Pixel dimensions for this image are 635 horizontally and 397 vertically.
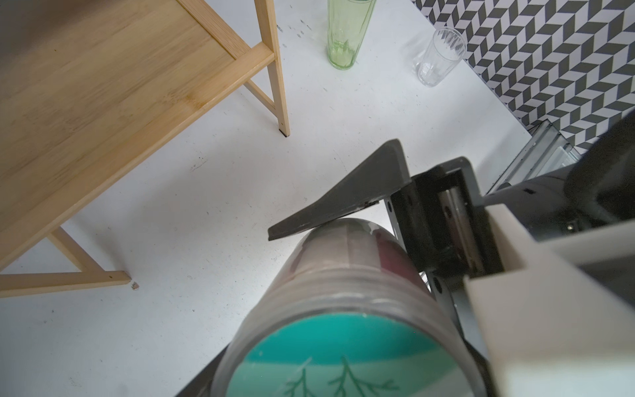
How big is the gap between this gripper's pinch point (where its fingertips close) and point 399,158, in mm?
77

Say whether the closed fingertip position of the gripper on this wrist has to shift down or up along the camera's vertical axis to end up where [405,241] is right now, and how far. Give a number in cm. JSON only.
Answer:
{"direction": "up", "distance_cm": 3.4}

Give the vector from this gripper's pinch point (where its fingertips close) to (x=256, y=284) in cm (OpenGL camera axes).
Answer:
(-13.3, -5.9, -27.0)

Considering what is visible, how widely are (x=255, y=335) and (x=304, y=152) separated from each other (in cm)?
38.4

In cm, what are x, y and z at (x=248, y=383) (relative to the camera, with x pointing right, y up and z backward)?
(-2.5, -4.5, -6.3)

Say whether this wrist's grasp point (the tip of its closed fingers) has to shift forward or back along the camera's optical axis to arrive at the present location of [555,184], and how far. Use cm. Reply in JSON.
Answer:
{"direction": "forward", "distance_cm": 1.9}

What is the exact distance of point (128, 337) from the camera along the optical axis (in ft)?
1.057

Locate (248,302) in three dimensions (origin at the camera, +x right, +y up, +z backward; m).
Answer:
(-0.144, -0.136, -0.359)

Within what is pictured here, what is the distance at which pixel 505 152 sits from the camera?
50.4 centimetres

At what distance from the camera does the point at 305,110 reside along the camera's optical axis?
0.435 m

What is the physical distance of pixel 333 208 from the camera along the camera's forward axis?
0.350 ft

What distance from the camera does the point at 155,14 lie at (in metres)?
0.237

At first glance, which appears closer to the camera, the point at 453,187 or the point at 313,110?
the point at 453,187

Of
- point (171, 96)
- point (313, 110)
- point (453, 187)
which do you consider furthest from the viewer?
point (313, 110)

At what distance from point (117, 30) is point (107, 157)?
12.9 cm

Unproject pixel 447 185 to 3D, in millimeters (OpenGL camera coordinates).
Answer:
(54, 13, -109)

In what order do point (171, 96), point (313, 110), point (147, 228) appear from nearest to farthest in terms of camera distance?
point (171, 96)
point (147, 228)
point (313, 110)

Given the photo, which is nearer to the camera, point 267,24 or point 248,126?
point 267,24

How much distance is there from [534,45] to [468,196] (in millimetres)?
593

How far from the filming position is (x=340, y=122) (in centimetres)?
44.5

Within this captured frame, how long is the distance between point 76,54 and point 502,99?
75.4cm

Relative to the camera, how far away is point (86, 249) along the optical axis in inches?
13.01

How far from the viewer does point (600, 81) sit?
0.431 meters

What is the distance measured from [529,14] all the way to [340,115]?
1.350 feet

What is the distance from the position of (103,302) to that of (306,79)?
485 millimetres

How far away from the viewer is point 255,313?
0.069 m

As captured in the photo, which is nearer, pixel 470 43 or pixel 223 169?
pixel 223 169
